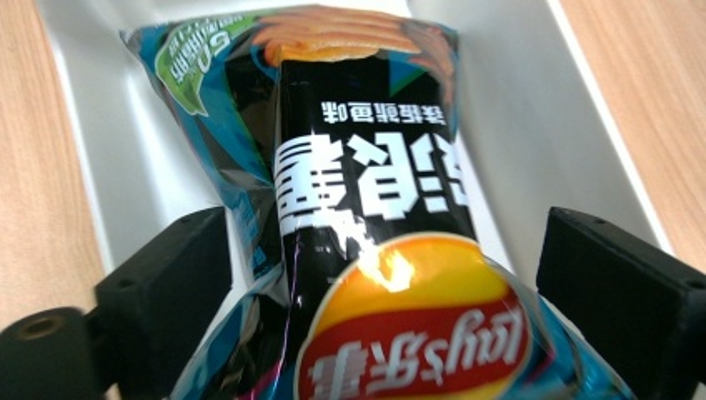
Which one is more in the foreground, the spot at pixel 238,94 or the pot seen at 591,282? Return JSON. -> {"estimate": null}
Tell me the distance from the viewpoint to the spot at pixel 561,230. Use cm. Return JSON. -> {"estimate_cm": 8.8}
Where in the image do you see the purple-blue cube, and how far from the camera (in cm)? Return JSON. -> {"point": null, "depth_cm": null}
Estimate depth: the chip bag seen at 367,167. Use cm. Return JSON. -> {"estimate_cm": 8.8}
